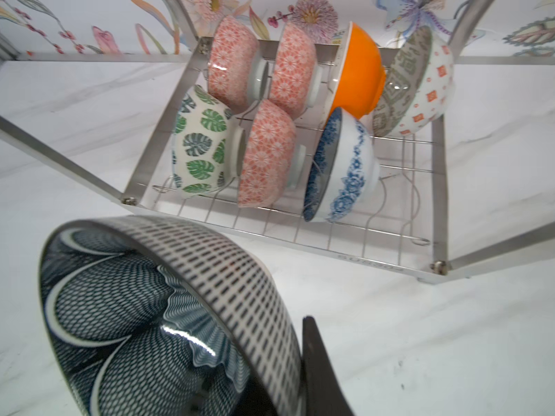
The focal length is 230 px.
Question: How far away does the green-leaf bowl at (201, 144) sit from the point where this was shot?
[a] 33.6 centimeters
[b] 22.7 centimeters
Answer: [b] 22.7 centimeters

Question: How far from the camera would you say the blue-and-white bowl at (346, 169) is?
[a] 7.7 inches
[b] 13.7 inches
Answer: [a] 7.7 inches

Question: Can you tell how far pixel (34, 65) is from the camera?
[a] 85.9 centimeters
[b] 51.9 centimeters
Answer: [b] 51.9 centimeters

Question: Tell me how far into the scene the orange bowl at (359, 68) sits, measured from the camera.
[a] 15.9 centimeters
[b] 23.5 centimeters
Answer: [b] 23.5 centimeters

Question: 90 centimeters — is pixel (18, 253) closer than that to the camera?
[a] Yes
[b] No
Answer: [a] Yes

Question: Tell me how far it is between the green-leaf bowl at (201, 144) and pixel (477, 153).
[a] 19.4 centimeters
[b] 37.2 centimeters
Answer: [b] 37.2 centimeters

